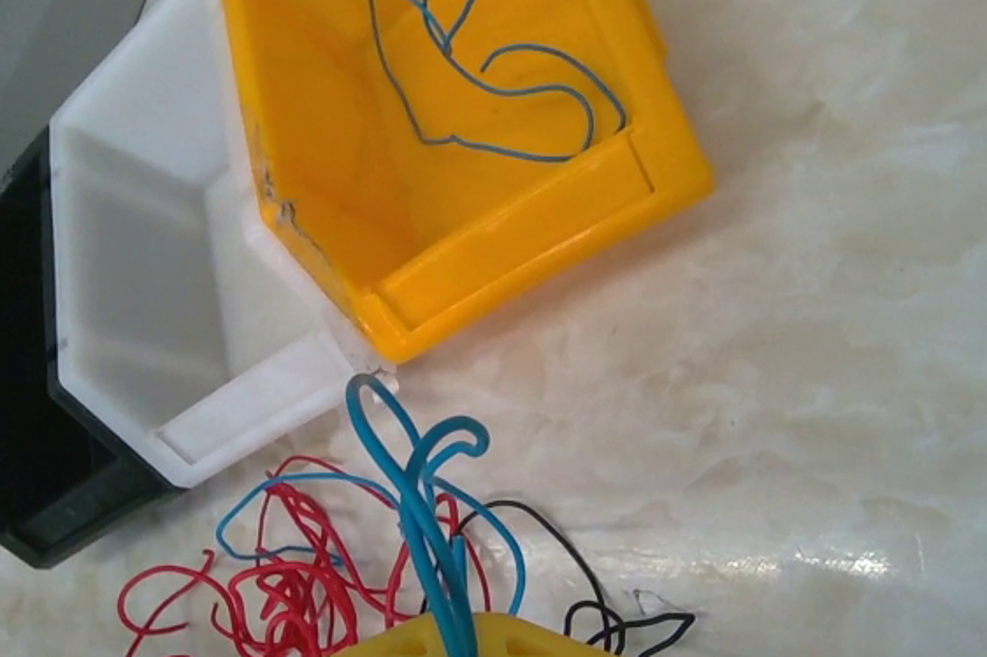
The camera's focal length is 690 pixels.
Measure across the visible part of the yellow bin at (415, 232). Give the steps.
Physical span: about 12.6 cm
Opposite edges: (255, 181), (656, 31)
Span in pixels = sqrt((656 - 255)^2 + (181 - 31)^2) = 428 px
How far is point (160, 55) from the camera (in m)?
0.31
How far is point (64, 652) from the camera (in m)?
0.38
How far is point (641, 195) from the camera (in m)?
0.20
